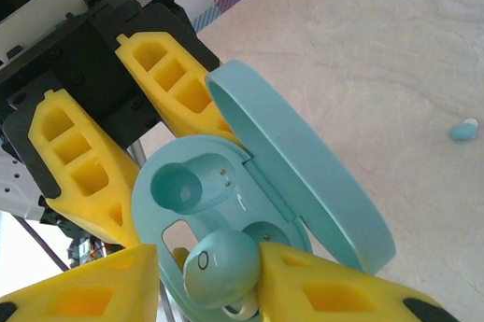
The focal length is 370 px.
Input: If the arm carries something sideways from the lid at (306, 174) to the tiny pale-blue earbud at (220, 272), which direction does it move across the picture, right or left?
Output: left
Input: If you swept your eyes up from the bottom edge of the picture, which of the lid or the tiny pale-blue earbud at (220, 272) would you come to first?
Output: the tiny pale-blue earbud
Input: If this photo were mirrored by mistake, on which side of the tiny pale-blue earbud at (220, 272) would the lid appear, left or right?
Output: left
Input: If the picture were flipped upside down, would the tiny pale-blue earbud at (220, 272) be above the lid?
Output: yes
